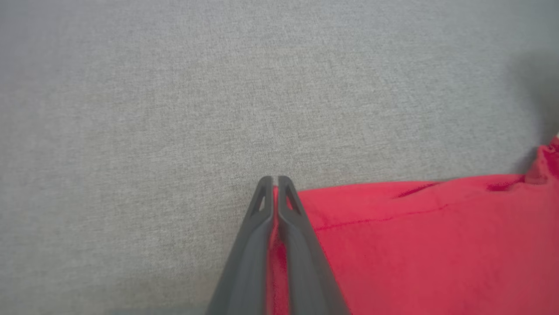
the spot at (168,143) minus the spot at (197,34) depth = -3 cm.
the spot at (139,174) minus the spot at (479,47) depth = -7 cm.
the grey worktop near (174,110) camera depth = 14 cm.
